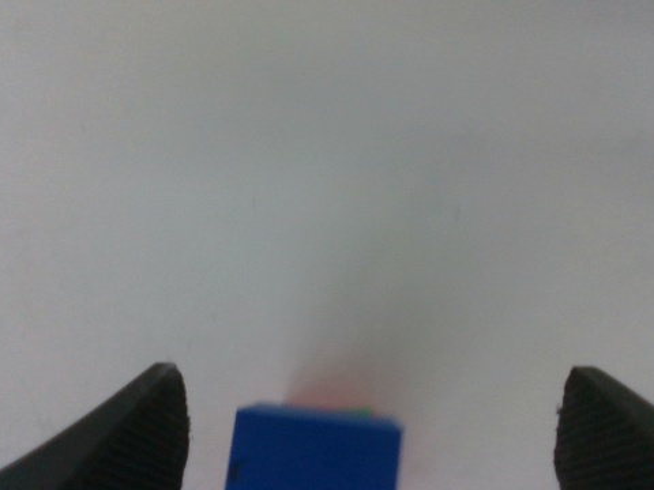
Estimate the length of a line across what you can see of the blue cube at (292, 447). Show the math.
Real size ≈ 5.7 cm
Edge pixels: (230, 447), (401, 447)
Apparent size = 401 - 230 = 171 px
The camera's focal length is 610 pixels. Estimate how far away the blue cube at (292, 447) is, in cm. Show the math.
Depth = focal length · real size / apparent size = 610 · 5.7 / 171 = 20.3 cm
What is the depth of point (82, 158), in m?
0.351
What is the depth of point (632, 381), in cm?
32.1
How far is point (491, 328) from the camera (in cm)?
32.8
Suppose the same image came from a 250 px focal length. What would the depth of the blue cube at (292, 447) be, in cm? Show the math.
Depth = focal length · real size / apparent size = 250 · 5.7 / 171 = 8.3 cm
